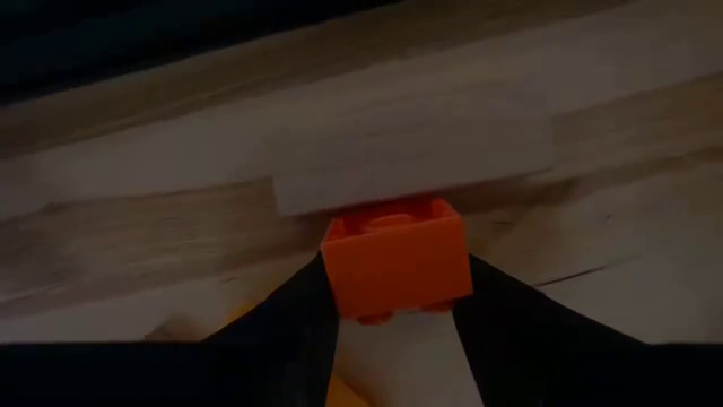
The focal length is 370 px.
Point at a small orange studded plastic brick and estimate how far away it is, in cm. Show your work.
Position in the image: (397, 256)
Edge pixels: (326, 274), (466, 245)
Size in the image = sqrt((466 - 326)**2 + (274 - 245)**2) = 143 px
True size ~ 3.2 cm
Depth = focal length * true size / size in the image = 370 * 3.2 / 143 = 8.3 cm
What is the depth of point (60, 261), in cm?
12.0
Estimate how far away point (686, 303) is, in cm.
11.5
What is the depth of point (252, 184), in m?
0.115
